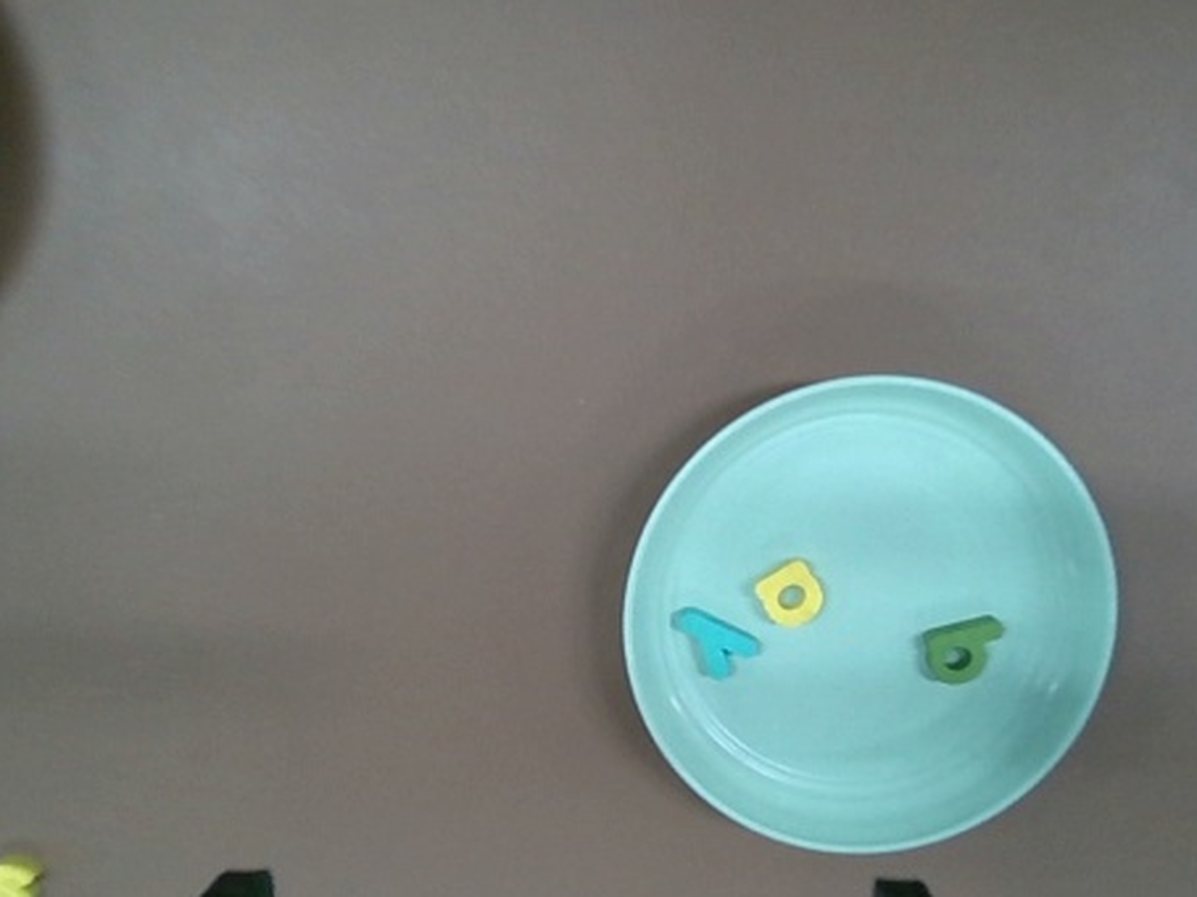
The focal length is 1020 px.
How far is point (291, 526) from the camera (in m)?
0.42
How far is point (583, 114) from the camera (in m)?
0.40
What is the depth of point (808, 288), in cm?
40.8
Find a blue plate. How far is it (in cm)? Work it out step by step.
Position in the image: (868, 697)
Opposite edges: (626, 614), (1113, 614)
Apparent size = 1113 - 626 = 487 px
Actual size ≈ 19.6 cm
Depth = focal length · actual size / apparent size = 1020 · 19.6 / 487 = 41.1 cm
